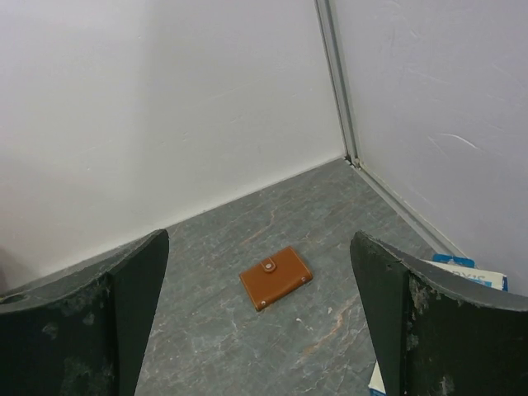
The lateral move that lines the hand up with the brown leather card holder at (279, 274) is 3.1 cm to the right.
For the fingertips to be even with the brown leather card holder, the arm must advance 15.8 cm.
